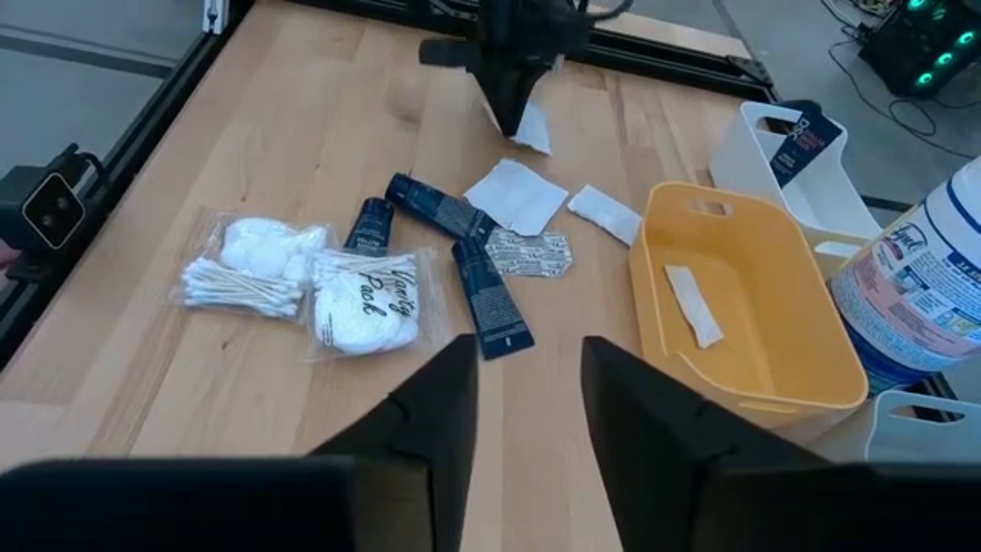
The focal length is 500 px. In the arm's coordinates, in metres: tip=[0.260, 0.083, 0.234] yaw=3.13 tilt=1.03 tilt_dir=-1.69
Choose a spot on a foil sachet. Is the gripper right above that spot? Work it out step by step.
Foil sachet: at (529, 256)
Spot straight below the gripper: (433, 551)
Error right in the picture ≈ 0.071 m
Error up in the picture ≈ 0.244 m
Picture right, in the arm's axes = (cos(yaw), sin(yaw)) = (cos(3.13), sin(3.13)) = (-1.000, 0.012)
Picture up, in the arm's axes = (-sin(yaw), cos(yaw)) = (-0.012, -1.000)
Move = error right * picture right + error up * picture up = 0.071 * (-1.000, 0.012) + 0.244 * (-0.012, -1.000) = (-0.074, -0.243) m
New position = tip + move = (0.260, 0.083) + (-0.074, -0.243) = (0.186, -0.160) m
Distance to move = sqrt((-0.074)^2 + (-0.243)^2) = 0.254 m
Lined up (within 0.02 m)? 0.254 >= 0.02, so no
